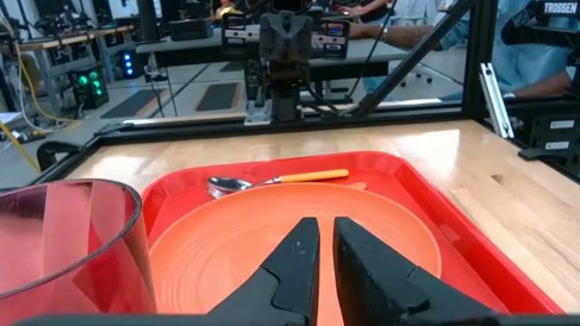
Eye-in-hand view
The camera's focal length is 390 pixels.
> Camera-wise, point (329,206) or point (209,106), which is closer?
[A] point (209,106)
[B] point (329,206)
B
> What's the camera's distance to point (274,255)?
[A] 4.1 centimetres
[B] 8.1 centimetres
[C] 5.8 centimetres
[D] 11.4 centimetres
B
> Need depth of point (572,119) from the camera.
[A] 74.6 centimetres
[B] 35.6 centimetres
A
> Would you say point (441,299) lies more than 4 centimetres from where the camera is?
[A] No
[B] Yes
B
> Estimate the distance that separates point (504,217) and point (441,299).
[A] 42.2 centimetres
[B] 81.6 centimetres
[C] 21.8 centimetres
A
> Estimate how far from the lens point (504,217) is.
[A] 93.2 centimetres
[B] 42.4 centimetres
B
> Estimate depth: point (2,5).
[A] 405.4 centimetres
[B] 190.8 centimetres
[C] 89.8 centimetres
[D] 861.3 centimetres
A
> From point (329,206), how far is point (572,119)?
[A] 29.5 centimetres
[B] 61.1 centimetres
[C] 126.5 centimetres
B
